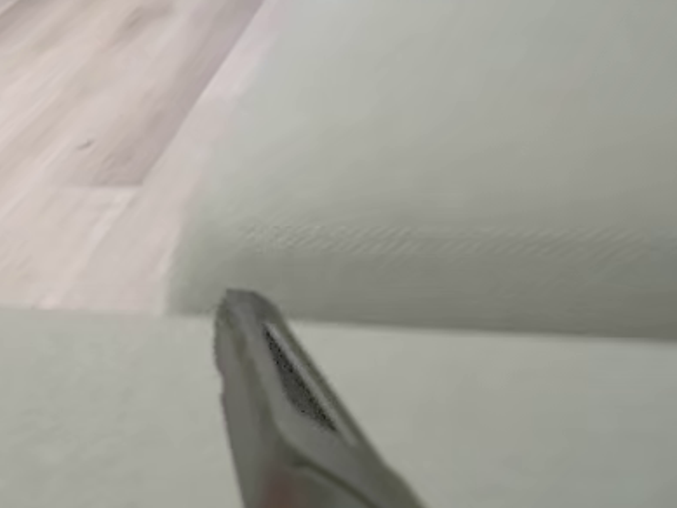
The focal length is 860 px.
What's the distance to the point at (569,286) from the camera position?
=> Its depth is about 483 mm.
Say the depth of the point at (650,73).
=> Close to 563 mm.
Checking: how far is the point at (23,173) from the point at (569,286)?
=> Approximately 1047 mm.
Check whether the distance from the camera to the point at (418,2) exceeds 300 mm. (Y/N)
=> Y
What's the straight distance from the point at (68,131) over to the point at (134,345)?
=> About 1171 mm apart.
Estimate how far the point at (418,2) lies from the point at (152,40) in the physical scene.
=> Approximately 1195 mm.
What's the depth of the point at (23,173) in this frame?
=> Close to 1328 mm.
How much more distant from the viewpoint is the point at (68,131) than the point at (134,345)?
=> Around 1082 mm, I think.
